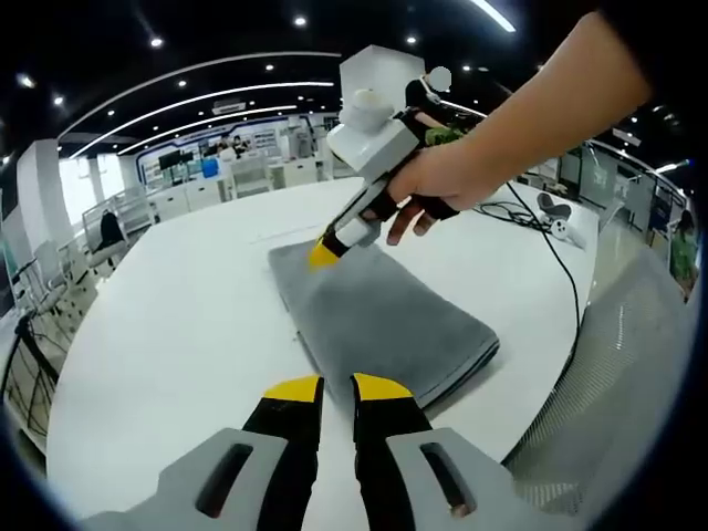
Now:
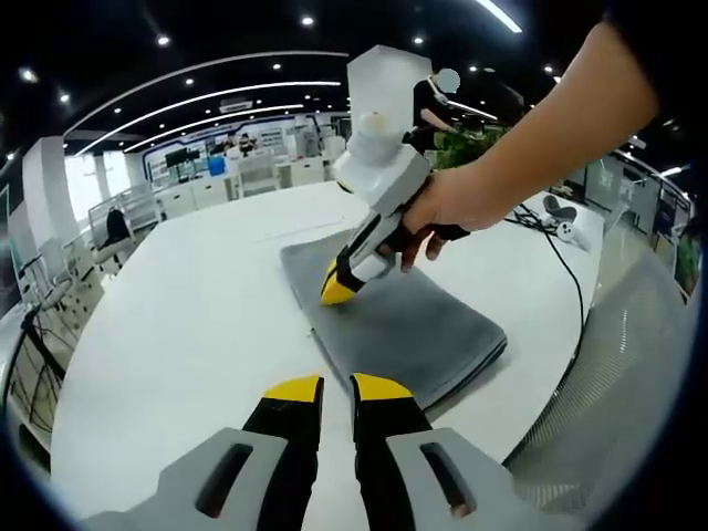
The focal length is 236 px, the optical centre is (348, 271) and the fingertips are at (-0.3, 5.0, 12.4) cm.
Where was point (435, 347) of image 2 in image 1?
[424, 350]
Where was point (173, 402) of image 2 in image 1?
[167, 404]
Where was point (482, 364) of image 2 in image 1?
[474, 367]
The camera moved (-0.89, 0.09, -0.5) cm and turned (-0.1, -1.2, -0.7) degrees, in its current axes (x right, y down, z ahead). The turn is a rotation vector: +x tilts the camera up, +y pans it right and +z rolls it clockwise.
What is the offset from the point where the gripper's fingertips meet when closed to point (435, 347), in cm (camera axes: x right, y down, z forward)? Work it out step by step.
In image 1: (424, 350)
Lens distortion: small
Corrected for the turn = (424, 350) rotated by (0.1, 1.2, 0.7) degrees = (428, 351)
Parallax in x = 428 - 435 = -7 px, too small to triangulate
Estimated depth ≈ 22.4 cm
Right of the camera ≈ 9.0 cm
Down from the camera ≈ 7.9 cm
Offset = (right, down, depth) - fingertips = (9.0, 7.9, 22.4) - (-0.3, 5.0, 12.4) = (9.3, 2.9, 10.0) cm
If I closed now, would that point be between the fingertips? no
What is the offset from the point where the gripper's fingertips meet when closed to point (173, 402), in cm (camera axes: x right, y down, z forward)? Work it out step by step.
In image 1: (167, 404)
Lens distortion: too large to triangulate
Estimated depth ≈ 17.1 cm
Right of the camera ≈ -19.0 cm
Down from the camera ≈ 14.1 cm
Offset = (right, down, depth) - fingertips = (-19.0, 14.1, 17.1) - (-0.3, 5.0, 12.4) = (-18.7, 9.1, 4.7) cm
If I closed now, would that point be between the fingertips? no
